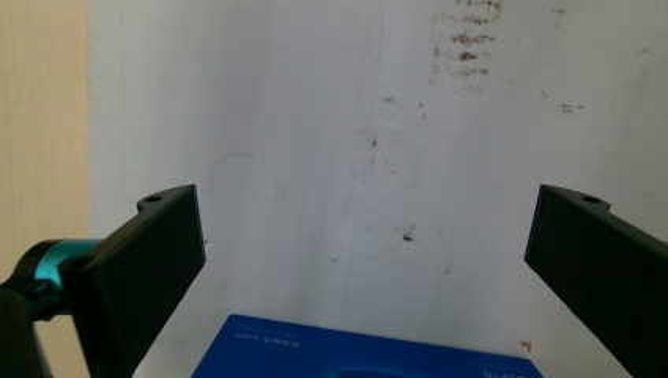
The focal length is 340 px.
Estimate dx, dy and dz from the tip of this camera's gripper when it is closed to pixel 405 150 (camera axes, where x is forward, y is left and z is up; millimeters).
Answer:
(133, -42, 35)

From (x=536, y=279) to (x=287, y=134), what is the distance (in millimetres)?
221

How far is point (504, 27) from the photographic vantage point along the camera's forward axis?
23.0 centimetres

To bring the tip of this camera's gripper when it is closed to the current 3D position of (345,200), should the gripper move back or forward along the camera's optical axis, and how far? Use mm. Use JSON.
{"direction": "forward", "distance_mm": 142}

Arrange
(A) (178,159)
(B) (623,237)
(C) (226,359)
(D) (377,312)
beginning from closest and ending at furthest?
(B) (623,237), (C) (226,359), (A) (178,159), (D) (377,312)

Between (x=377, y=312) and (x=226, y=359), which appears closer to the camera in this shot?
(x=226, y=359)

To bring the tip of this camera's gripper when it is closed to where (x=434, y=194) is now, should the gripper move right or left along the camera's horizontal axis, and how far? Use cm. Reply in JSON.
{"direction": "right", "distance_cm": 6.4}

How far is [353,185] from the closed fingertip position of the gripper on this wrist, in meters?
0.140

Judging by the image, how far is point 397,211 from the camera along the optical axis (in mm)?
256

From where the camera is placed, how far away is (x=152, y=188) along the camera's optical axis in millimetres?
257

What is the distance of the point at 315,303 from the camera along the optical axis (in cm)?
27.2

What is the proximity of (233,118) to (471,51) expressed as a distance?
17.2cm

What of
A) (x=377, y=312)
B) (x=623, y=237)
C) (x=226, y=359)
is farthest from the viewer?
(x=377, y=312)

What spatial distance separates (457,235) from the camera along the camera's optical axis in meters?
0.259

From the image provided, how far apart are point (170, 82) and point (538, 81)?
25.7 centimetres

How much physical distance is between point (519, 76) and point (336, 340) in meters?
0.235

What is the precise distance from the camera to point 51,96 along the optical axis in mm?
264

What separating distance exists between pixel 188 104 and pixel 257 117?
51 millimetres

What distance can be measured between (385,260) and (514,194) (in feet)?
0.353

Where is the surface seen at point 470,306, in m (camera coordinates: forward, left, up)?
(0.270, -0.108, -0.093)

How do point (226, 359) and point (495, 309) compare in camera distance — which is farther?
point (495, 309)

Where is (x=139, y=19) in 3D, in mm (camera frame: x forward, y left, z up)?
(234, 134, 117)

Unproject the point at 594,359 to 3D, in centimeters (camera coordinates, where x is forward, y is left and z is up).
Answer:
(27.8, -21.3, -14.0)

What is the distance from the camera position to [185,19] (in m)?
0.233

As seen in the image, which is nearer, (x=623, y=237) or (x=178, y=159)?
(x=623, y=237)

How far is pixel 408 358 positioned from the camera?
258 millimetres

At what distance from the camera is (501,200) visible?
253 millimetres
